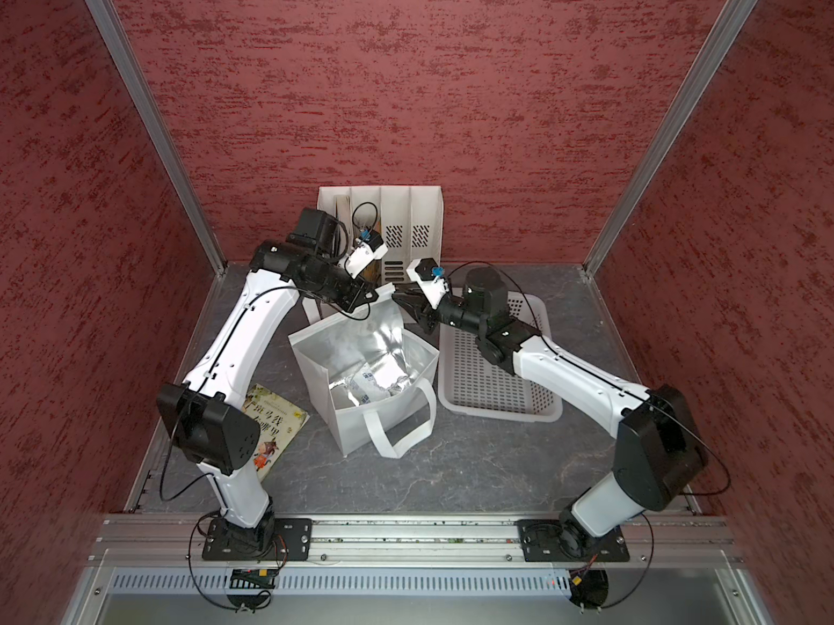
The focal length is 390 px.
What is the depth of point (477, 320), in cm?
67.6
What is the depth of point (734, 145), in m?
0.760
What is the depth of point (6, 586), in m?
0.576
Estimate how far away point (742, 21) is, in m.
0.737
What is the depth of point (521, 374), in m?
0.608
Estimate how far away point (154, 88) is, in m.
0.859
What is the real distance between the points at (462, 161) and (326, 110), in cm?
35.1
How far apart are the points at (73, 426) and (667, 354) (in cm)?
125.7
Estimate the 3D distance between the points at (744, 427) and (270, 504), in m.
0.888
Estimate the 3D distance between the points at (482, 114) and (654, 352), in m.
0.731
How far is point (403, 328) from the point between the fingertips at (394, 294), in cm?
7.1
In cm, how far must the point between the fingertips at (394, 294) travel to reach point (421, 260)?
12.9
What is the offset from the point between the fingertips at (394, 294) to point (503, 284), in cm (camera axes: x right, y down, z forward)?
17.1, -1.3, -16.4
